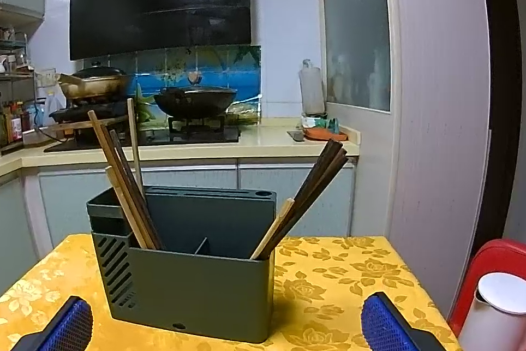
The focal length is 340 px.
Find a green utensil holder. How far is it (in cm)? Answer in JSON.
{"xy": [201, 285], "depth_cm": 35.8}
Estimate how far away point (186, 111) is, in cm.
118.7
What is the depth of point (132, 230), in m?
0.37
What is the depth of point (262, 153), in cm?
103.5
